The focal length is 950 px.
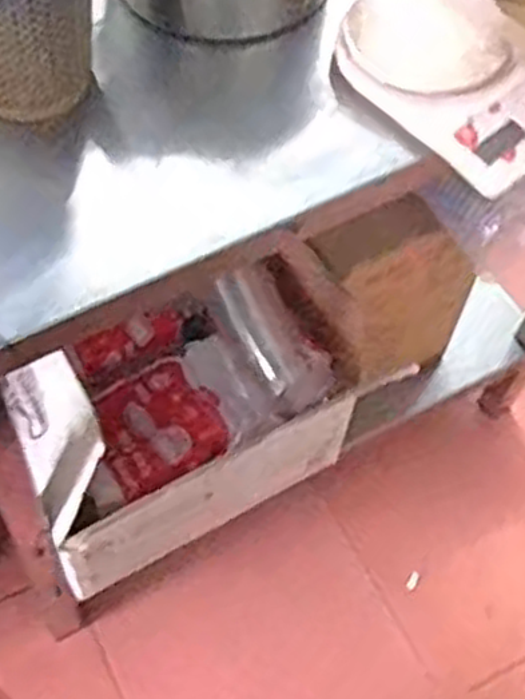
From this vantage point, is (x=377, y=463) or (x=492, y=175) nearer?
(x=492, y=175)

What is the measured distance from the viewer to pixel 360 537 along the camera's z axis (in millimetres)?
1449

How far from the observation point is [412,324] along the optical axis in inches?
48.62

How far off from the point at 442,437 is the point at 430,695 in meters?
0.400

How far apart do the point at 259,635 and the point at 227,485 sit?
39.7cm

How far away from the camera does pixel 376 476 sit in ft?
4.957

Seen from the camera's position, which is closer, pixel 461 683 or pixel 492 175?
pixel 492 175

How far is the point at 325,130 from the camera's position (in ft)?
3.006

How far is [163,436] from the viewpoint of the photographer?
1048 millimetres

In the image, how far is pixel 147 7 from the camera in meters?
0.880

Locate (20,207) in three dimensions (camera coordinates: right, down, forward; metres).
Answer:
(-0.216, -0.127, 0.829)

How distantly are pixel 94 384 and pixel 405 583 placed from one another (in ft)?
1.941

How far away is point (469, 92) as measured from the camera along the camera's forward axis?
0.808 meters

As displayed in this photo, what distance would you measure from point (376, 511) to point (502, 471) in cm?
22.4

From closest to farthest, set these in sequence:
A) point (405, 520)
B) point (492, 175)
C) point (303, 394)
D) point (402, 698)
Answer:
point (492, 175) → point (303, 394) → point (402, 698) → point (405, 520)

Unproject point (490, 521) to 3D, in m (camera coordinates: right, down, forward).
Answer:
(0.347, 0.263, 1.509)

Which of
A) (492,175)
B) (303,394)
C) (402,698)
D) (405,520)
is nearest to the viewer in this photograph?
(492,175)

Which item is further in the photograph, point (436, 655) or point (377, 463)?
point (377, 463)

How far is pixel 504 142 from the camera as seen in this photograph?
2.587 ft

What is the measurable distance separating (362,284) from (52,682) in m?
0.734

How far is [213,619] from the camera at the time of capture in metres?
1.398

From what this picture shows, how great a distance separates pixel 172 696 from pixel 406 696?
32.2 cm

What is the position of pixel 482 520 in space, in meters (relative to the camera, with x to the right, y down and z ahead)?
(0.334, 0.261, 1.507)
